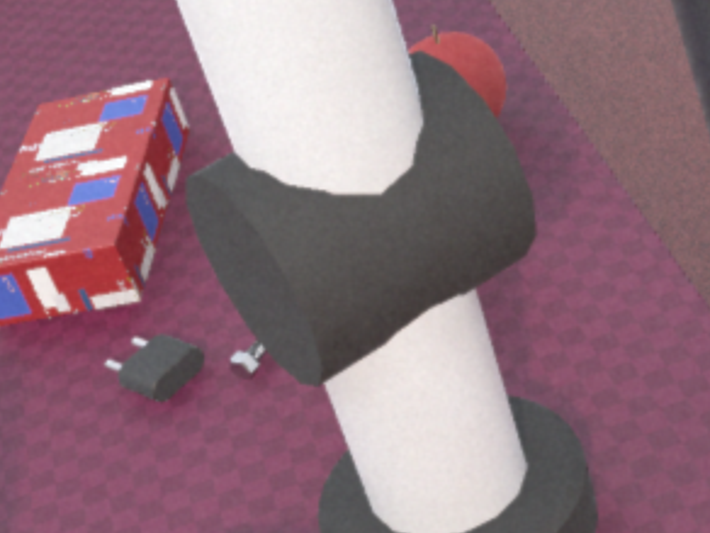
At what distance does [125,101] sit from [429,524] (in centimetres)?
44.8

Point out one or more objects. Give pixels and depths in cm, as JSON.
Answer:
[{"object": "box", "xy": [81, 205], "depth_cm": 89.4}, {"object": "charger", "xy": [159, 366], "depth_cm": 79.4}]

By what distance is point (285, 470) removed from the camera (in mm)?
729

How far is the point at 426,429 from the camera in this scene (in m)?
0.586

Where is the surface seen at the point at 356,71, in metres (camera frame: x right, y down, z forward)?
(0.001, -0.061, 0.510)

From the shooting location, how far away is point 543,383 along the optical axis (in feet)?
2.389

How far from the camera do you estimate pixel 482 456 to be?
1.978 feet

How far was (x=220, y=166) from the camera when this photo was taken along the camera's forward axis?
1.781 feet

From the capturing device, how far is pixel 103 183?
2.977 ft

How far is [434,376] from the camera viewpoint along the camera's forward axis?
22.64 inches

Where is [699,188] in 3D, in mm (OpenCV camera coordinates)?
(489, -111, 2289)

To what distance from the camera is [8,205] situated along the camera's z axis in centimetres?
91.7
